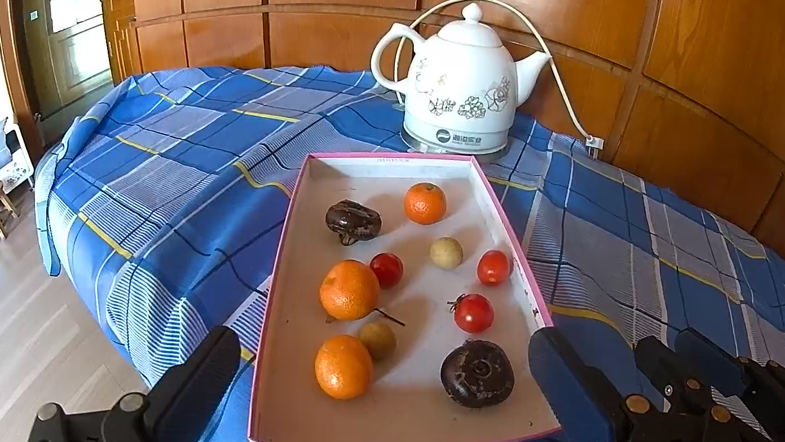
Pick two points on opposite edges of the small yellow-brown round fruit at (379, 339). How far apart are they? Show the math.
Actual size ~ 2.6 cm
Edge pixels: (368, 322), (390, 355)
Apparent size = sqrt((390 - 368)**2 + (355 - 322)**2) = 40 px
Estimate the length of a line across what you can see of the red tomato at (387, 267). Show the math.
Actual size ~ 2.6 cm
Edge pixels: (380, 253), (396, 284)
Apparent size = sqrt((396 - 380)**2 + (284 - 253)**2) = 35 px
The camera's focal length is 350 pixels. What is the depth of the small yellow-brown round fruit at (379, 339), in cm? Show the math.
Depth = focal length * actual size / apparent size = 350 * 2.6 / 40 = 22.8 cm
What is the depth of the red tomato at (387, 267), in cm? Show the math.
Depth = focal length * actual size / apparent size = 350 * 2.6 / 35 = 26.0 cm
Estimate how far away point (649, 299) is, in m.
0.27
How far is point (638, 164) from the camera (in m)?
0.48
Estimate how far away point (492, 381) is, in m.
0.18
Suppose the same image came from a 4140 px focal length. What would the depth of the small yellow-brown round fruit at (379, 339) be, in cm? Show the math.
Depth = focal length * actual size / apparent size = 4140 * 2.6 / 40 = 269.1 cm
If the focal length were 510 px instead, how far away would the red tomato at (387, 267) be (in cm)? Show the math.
Depth = focal length * actual size / apparent size = 510 * 2.6 / 35 = 37.9 cm
